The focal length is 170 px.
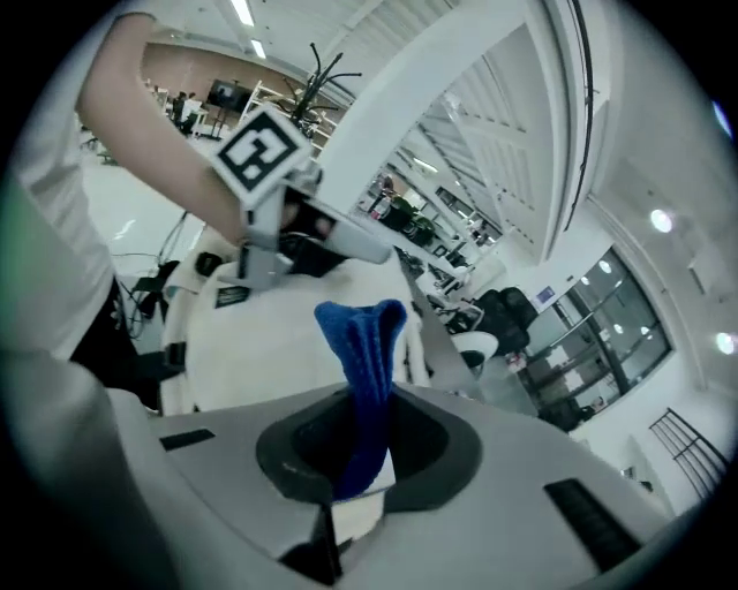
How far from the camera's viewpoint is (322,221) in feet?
0.47

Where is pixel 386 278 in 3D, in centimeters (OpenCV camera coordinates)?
(2.3, -3.0, 28.0)

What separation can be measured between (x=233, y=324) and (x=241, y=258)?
6.8cm

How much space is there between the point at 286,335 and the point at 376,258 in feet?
0.41

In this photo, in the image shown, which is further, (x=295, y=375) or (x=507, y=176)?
(x=507, y=176)

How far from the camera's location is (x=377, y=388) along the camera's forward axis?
85 mm

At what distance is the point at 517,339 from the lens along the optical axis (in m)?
0.98

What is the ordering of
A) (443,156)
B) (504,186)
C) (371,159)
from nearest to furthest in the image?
(371,159) → (443,156) → (504,186)

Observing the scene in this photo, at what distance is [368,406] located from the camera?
0.275 ft

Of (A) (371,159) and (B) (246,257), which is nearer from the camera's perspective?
(B) (246,257)

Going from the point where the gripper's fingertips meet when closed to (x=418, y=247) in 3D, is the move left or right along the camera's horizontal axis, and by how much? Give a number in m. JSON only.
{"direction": "right", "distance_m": 0.449}

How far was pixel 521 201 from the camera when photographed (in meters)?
2.57

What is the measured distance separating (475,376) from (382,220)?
130.5 centimetres

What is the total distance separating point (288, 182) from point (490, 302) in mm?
1437

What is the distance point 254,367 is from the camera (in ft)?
0.47

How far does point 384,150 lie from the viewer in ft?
2.12

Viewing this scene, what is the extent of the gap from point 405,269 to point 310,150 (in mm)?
770

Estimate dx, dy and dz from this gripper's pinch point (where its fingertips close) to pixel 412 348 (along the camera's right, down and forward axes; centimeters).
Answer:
(7.0, 3.0, 16.2)

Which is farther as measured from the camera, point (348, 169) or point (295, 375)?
point (348, 169)

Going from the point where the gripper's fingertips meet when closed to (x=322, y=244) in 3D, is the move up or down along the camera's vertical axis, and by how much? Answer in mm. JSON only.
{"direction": "up", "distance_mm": 101}

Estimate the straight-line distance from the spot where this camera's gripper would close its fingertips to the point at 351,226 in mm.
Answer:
124

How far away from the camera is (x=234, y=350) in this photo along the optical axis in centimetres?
14.0

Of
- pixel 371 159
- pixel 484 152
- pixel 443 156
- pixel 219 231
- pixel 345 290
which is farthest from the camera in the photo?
pixel 484 152

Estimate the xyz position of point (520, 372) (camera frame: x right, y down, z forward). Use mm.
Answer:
(4218, 2178, 3838)

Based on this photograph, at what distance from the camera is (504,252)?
14.468ft

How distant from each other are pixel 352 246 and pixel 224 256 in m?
0.19

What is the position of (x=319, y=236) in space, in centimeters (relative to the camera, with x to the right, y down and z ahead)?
(-4.8, -5.5, 15.0)
